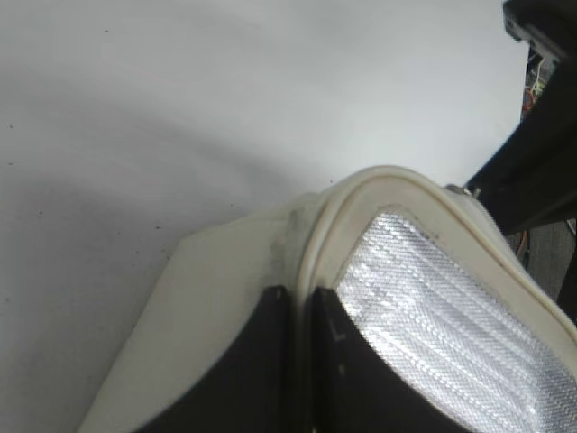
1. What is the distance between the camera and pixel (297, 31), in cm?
The camera is 32.1 centimetres from pixel (297, 31).
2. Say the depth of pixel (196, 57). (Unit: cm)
Its depth is about 28.8 centimetres.
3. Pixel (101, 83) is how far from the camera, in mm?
262 millimetres from the camera.
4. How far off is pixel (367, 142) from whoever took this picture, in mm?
328 millimetres, roughly.
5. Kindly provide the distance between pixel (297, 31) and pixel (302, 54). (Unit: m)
That's roughly 0.018 metres.
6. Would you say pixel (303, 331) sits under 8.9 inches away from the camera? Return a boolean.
True
